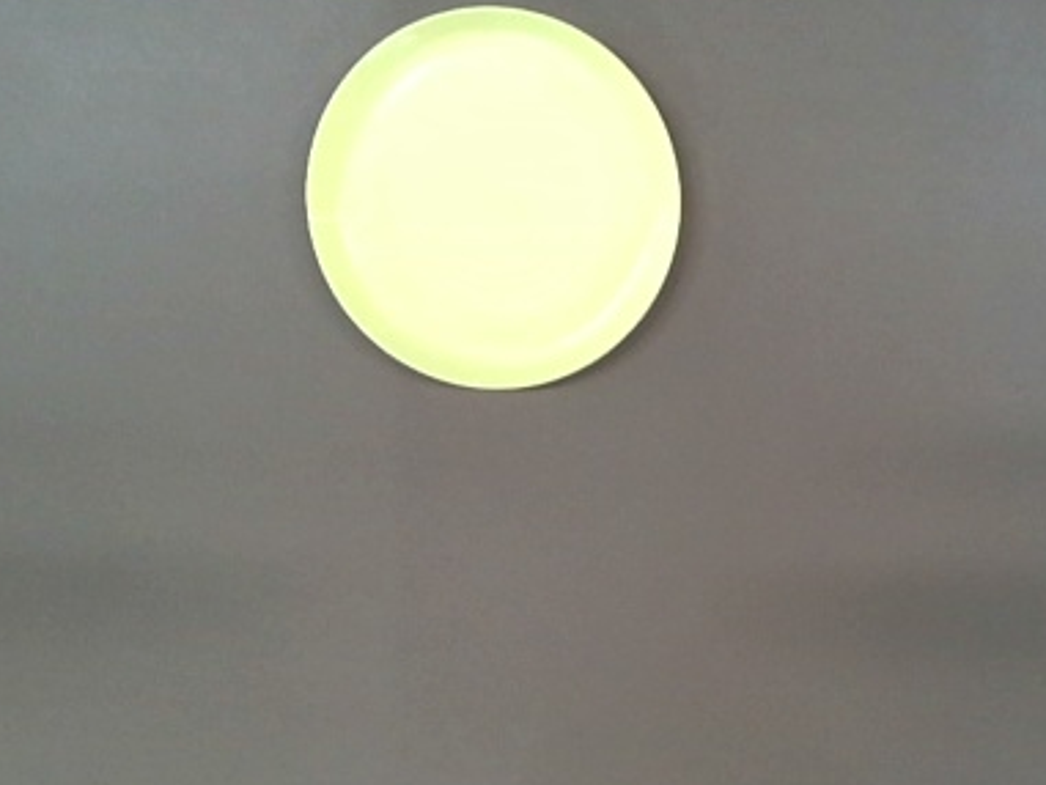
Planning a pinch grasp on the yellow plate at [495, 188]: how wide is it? Approximately 185 millimetres.
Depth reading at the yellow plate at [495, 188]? Approximately 538 millimetres.
